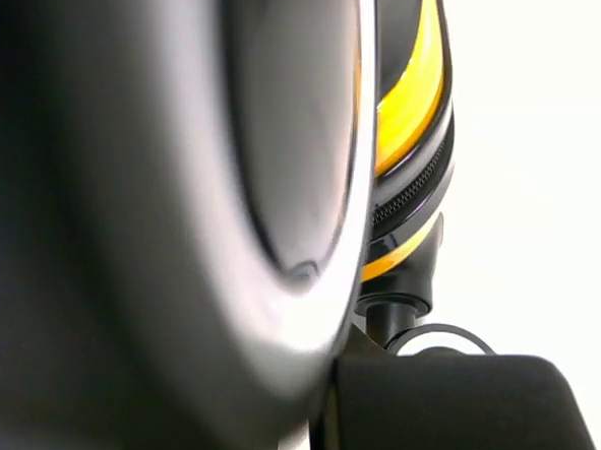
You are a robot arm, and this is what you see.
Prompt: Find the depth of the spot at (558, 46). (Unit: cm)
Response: Around 30.0 centimeters.

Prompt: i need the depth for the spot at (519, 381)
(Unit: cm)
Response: It's 3.2 centimeters away.

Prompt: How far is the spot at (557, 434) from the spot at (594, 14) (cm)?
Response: About 38.9 centimeters, straight-line.

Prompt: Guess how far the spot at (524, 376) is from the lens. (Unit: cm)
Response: Close to 3.3 centimeters.

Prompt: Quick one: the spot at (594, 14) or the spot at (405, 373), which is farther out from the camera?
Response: Farther: the spot at (594, 14)

